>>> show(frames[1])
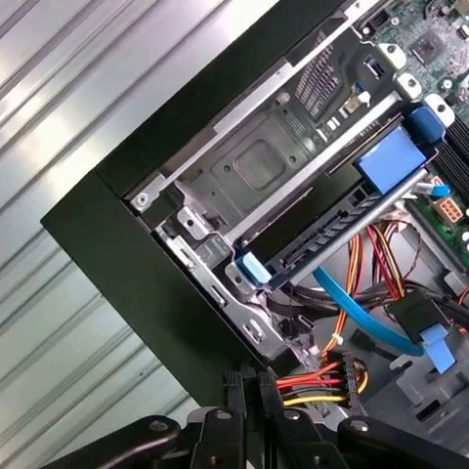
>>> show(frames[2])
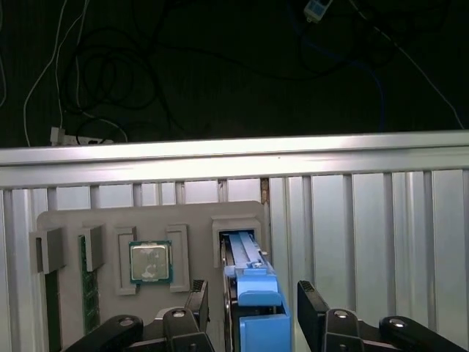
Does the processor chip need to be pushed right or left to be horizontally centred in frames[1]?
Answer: Left.
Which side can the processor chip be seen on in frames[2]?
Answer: Left.
